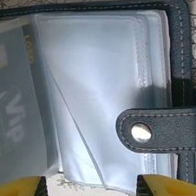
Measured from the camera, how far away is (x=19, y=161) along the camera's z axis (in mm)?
175

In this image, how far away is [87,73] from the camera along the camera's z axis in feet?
0.551

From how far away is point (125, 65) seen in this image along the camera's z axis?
6.18 inches

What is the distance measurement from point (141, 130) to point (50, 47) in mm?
62

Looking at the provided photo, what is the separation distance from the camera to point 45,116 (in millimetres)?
188

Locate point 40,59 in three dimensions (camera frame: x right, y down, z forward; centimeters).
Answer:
(-3.0, -2.1, 17.7)

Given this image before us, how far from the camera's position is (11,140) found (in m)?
0.168

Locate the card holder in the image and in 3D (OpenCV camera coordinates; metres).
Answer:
(183, 71), at (0.037, -0.012, 0.149)

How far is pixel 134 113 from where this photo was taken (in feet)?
0.499

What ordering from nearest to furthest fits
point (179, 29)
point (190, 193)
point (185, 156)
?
point (190, 193) → point (179, 29) → point (185, 156)

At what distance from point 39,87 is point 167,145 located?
73 mm

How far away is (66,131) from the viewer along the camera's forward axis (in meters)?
0.189

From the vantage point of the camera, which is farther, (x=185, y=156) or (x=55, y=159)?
(x=55, y=159)

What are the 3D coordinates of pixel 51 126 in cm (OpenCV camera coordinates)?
(-2.6, 1.5, 19.2)

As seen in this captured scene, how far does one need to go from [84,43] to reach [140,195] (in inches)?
3.57

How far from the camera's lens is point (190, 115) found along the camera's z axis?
0.143 metres

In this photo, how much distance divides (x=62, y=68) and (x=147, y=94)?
0.046m

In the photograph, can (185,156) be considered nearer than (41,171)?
Yes
